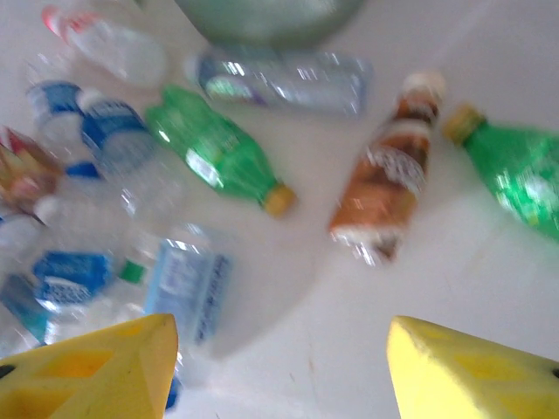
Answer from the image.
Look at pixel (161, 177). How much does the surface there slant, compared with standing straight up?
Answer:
5°.
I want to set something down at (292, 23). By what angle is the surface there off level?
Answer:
88°.
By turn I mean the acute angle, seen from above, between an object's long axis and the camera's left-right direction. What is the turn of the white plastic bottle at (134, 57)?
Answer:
31°.
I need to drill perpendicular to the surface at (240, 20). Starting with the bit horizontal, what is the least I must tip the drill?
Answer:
1°.
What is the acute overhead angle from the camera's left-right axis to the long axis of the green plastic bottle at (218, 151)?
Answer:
41°.
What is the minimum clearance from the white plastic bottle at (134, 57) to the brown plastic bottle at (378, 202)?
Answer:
23.7 centimetres.
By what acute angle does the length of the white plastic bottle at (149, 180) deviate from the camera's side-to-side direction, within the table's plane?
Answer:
61°.
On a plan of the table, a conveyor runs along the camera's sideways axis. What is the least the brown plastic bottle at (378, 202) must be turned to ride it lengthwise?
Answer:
65°.
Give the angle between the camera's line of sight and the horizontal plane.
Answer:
72°.
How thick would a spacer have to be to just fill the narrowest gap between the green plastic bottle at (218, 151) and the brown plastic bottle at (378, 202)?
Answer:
4.6 centimetres.
